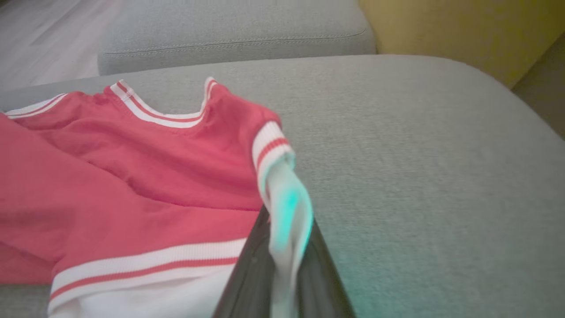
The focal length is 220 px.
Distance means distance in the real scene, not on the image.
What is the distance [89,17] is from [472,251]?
2063 millimetres

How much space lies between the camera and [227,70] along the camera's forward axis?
0.263m

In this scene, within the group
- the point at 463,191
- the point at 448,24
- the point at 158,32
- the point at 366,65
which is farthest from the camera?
the point at 158,32

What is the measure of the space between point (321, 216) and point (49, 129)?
23.9cm

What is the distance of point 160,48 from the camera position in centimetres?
37.4

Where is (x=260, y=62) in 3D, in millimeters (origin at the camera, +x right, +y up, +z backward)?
(-29, 148, -280)

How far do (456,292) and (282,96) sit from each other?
20.4 centimetres

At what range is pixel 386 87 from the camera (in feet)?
0.768

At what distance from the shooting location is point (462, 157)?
0.178m

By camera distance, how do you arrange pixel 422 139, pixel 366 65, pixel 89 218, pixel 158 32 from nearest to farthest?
pixel 89 218
pixel 422 139
pixel 366 65
pixel 158 32

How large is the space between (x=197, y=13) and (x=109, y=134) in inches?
13.66

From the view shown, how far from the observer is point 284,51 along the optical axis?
386mm

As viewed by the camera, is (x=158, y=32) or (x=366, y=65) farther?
(x=158, y=32)

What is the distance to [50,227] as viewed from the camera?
0.419ft

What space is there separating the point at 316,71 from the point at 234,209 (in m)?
0.199

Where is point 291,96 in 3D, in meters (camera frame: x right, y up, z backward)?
(0.009, 0.082, -0.220)

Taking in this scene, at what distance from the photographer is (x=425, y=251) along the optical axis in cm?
13.5

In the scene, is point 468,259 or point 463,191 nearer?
point 468,259

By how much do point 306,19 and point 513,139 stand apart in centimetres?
36.2

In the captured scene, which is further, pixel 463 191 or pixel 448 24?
pixel 448 24

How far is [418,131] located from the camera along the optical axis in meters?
0.193

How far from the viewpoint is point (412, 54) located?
0.391m

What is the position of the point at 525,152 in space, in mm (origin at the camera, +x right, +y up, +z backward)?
(220, 22, -186)
